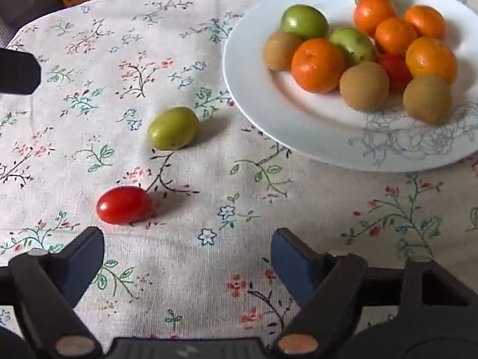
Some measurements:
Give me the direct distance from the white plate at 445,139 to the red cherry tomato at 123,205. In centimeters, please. Looks like 17.7 cm.
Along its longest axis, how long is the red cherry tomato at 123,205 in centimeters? close to 3.2 cm
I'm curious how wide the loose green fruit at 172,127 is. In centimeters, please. About 3.2 cm, judging by the image.
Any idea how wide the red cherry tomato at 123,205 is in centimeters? I'd estimate 2.1 cm.
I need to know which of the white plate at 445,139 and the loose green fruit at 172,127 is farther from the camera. The loose green fruit sits farther back.
